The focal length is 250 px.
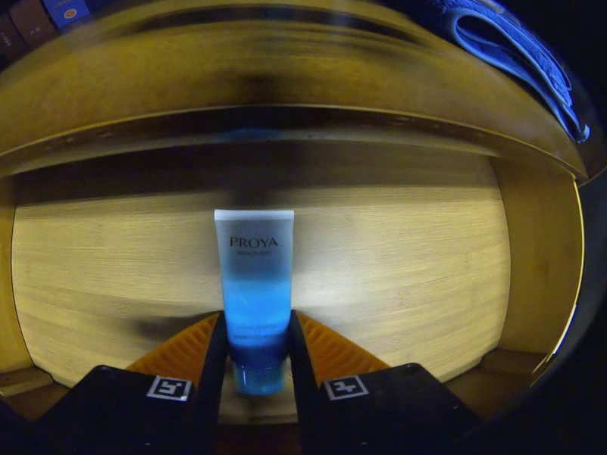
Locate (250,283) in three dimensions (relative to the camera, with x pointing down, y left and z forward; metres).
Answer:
(0.032, 0.026, 0.119)

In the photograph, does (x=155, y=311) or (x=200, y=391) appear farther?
(x=155, y=311)

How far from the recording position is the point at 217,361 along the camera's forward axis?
0.094 metres

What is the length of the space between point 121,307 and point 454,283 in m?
0.279

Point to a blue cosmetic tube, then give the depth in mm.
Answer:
(255,278), 120 mm

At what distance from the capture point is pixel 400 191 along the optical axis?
19.3cm

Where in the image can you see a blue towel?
(496, 29)

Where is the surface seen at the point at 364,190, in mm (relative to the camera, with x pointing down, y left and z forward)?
(-32, -48, 188)

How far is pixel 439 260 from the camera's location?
191 mm

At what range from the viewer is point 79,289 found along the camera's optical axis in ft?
0.448

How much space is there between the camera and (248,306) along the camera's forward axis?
121mm

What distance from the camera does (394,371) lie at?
0.073m

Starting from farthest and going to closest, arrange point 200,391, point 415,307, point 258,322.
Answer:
point 415,307
point 258,322
point 200,391

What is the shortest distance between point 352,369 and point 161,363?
0.079m

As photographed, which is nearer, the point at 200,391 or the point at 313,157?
the point at 200,391

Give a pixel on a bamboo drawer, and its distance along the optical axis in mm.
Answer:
[413,271], 185 mm

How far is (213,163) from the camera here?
170 mm

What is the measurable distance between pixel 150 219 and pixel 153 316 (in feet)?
0.274

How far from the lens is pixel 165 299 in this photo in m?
0.151

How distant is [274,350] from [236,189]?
125 millimetres
